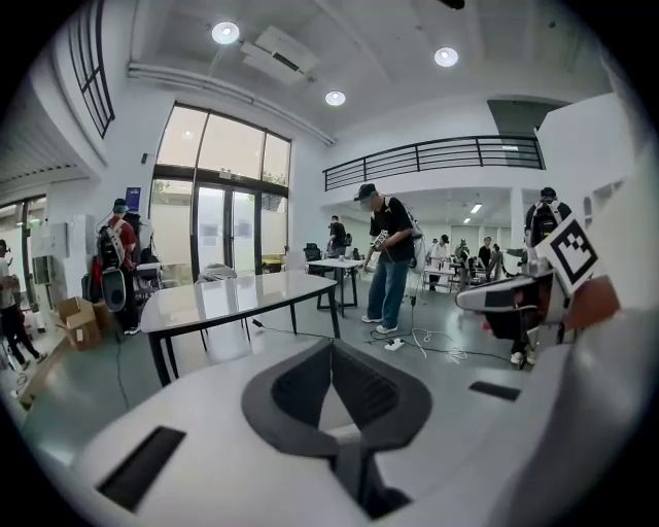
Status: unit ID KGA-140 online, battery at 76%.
Query: What's the range from the camera to the person at pixel (391, 255)? [m] Answer in JSON.
Result: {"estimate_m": 1.58}
Query: Distance, the surface at (334, 146) to the person at pixel (391, 255)? [m] Answer in JSON.
Result: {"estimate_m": 5.27}
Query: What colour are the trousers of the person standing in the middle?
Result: Blue
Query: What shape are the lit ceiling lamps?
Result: Round
Query: Give me the depth of the surface at (430, 302). [m] Answer in JSON.
Result: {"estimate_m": 2.60}
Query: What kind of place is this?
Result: A large indoor workspace
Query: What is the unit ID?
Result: KGA-140
